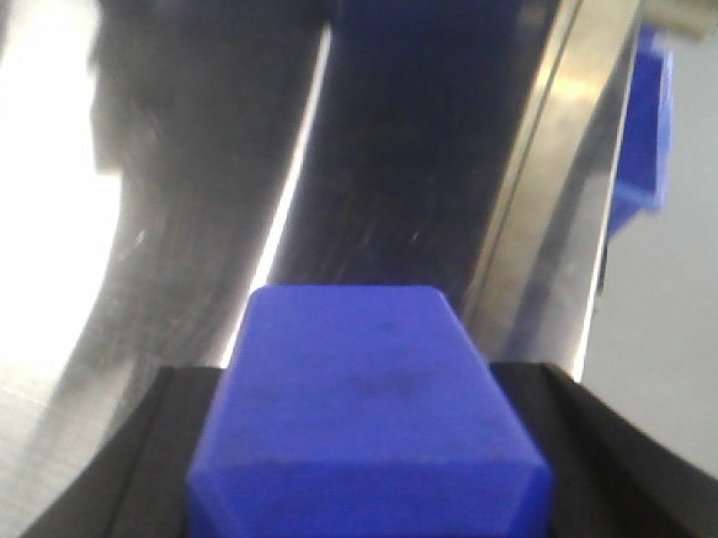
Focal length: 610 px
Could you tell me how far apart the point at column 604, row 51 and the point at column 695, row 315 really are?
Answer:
Straight line: 35 inches.
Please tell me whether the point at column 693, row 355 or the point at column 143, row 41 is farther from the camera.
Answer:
The point at column 693, row 355 is farther.
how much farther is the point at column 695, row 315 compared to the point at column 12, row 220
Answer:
33 inches, approximately.
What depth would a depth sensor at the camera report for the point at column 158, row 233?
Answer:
Somewhere near 13 inches.
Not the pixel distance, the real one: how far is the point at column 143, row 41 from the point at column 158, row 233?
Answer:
About 6 inches apart.
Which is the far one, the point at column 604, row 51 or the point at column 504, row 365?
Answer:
The point at column 604, row 51, by depth.
